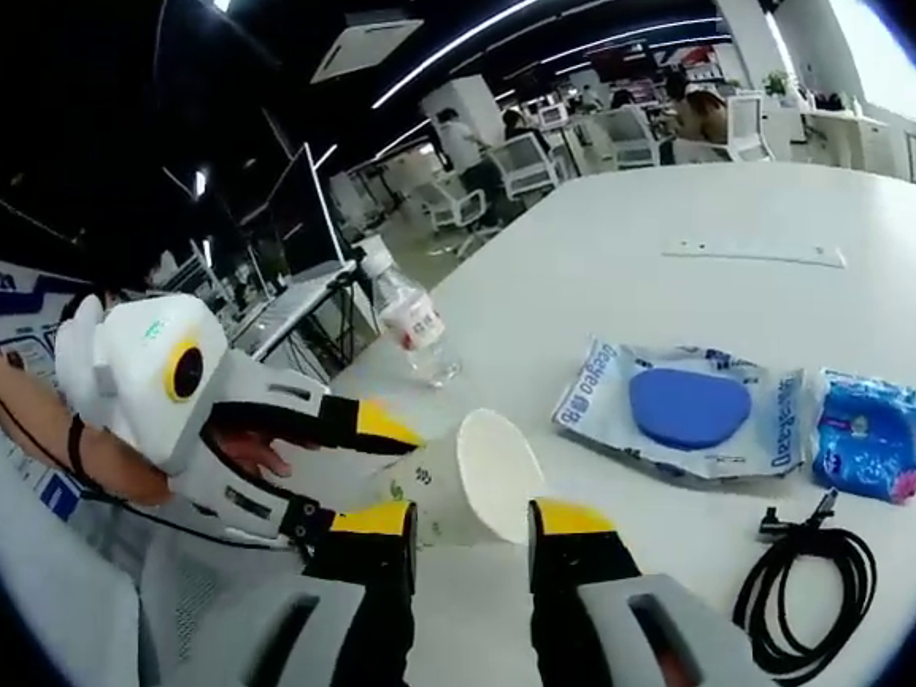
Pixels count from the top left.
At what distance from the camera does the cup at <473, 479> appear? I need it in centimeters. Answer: 12.8 cm
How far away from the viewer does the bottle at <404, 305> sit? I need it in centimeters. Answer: 34.5 cm
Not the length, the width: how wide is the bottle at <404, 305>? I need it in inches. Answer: 2.2 in
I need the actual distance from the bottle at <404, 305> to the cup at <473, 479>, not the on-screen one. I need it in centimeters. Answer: 24.8 cm
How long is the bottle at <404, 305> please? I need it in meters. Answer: 0.167 m
